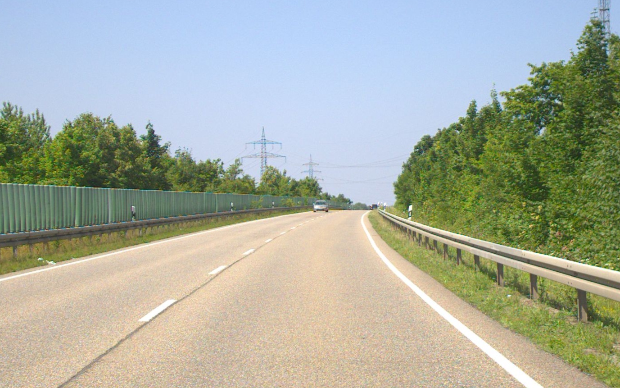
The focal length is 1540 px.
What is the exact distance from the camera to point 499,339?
16321 mm

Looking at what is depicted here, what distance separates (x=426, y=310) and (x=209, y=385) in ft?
27.5

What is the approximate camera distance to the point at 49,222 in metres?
40.7

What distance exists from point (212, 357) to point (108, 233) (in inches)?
1441

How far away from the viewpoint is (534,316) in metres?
19.7

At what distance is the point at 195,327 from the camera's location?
57.5 ft

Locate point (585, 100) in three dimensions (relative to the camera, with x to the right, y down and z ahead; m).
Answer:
(7.86, -2.64, 44.06)

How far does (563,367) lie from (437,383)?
1.65 m

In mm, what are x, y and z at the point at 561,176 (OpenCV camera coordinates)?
(7470, -499, 45811)

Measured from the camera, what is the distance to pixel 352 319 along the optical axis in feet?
62.1

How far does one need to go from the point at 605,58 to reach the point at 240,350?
24.8 m

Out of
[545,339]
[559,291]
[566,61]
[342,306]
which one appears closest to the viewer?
[545,339]

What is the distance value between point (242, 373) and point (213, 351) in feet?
6.22

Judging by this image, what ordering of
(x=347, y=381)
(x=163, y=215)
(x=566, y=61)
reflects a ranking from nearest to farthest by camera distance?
1. (x=347, y=381)
2. (x=566, y=61)
3. (x=163, y=215)

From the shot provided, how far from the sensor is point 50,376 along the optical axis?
12920 millimetres

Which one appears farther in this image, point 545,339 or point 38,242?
point 38,242

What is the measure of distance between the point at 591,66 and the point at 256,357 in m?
34.2

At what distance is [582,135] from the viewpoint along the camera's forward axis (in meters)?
44.3

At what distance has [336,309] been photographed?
68.1 feet

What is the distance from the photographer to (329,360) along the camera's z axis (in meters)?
14.1

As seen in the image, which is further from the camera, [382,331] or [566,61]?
[566,61]

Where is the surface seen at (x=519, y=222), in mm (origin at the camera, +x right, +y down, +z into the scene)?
(6690, 910, 49201)

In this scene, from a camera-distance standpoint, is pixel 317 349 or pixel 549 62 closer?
pixel 317 349
